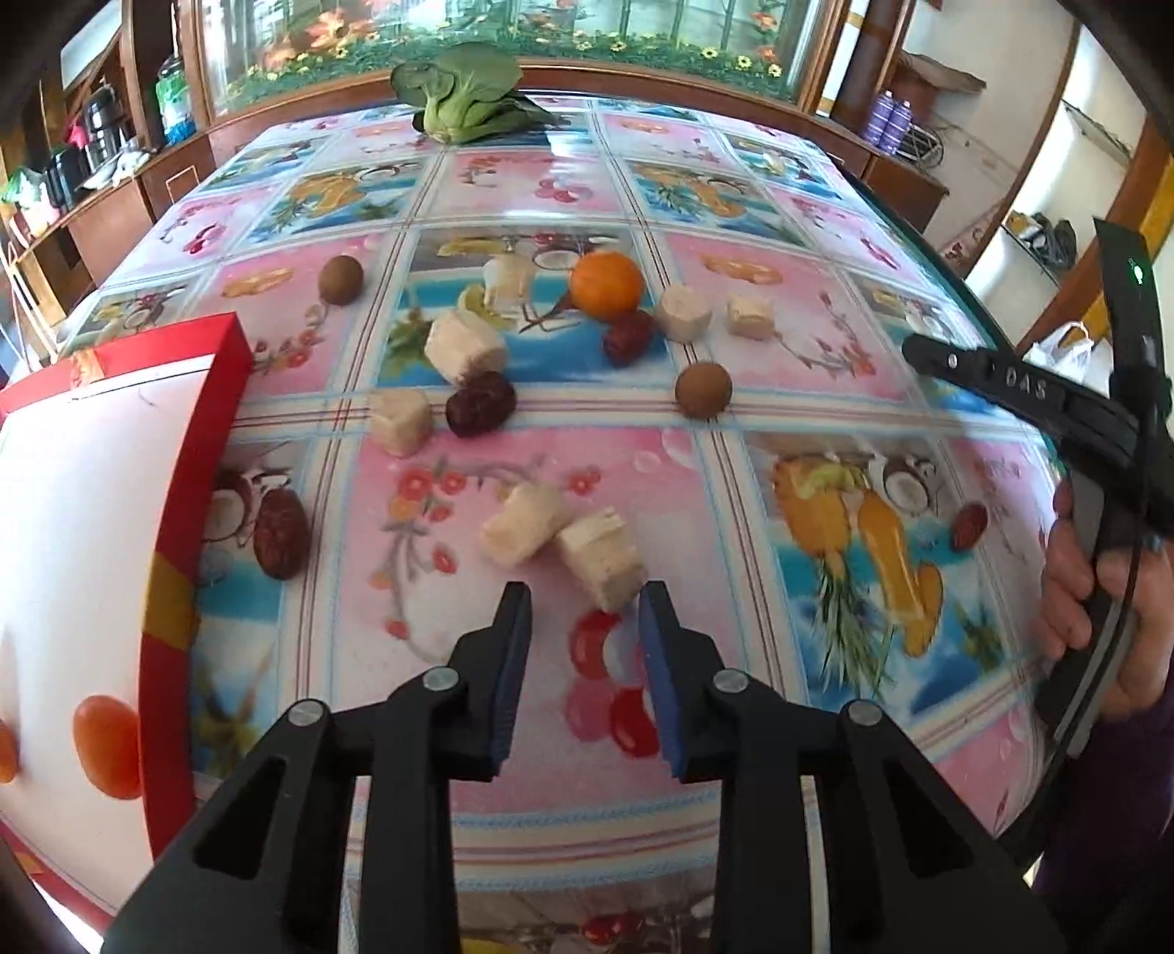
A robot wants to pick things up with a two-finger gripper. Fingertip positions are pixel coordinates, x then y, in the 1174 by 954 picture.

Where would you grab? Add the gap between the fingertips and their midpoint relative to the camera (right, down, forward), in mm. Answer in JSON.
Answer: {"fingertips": [[382, 371], [568, 393]], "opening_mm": 73, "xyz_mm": [-41, -38, 160]}

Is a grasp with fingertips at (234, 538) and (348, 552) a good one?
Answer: Yes

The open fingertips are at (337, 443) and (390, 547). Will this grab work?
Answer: No

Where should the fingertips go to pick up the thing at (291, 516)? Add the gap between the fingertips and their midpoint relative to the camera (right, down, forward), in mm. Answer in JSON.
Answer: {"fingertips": [[241, 537], [340, 542]], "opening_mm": 40, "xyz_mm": [-96, 18, 124]}

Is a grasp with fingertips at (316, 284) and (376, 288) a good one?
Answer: Yes

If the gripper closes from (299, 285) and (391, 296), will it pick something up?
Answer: Yes

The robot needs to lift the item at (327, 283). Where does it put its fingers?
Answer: [[300, 305], [384, 272]]

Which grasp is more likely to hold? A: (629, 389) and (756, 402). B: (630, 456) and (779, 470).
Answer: A

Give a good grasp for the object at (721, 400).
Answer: [[648, 376], [745, 426]]

